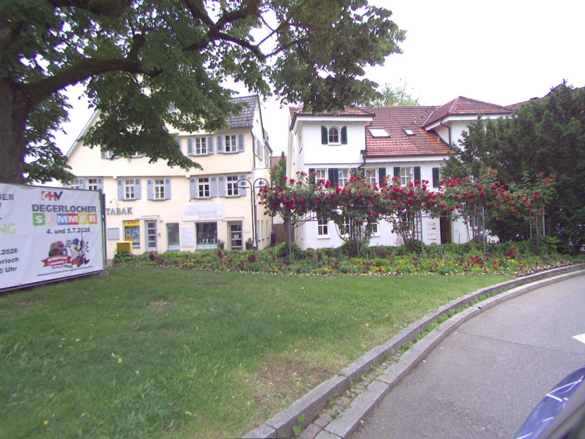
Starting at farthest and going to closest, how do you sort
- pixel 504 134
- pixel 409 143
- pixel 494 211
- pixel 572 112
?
pixel 409 143
pixel 504 134
pixel 572 112
pixel 494 211

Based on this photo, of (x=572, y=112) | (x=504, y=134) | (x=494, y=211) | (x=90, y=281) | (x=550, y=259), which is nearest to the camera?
(x=90, y=281)

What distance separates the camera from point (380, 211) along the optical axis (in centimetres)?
1221

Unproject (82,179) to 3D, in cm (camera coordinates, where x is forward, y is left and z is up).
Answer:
(2228, 1342, 244)

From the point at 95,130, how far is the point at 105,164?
520 inches

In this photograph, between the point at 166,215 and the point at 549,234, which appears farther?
the point at 166,215

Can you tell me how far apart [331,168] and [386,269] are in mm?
12711

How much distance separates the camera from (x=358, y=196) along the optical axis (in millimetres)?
11980

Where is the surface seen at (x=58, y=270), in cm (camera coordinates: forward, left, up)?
(690, 464, -98)

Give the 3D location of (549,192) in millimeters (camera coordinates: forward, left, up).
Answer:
(13271, -8896, 894)

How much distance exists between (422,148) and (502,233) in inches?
350

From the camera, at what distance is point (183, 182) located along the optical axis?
2178 cm

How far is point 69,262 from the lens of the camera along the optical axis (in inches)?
282

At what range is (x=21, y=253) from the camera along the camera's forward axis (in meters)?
6.21

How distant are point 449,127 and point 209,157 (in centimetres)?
1494

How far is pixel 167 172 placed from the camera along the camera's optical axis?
21671 mm

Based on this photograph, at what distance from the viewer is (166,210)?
21.8 metres

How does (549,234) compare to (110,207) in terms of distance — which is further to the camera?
(110,207)

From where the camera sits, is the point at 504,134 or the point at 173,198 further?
the point at 173,198

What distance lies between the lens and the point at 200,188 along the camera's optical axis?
23.5 meters

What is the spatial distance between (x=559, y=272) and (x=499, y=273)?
2947mm

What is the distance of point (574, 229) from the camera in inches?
518

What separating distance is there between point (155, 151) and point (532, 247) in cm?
1310
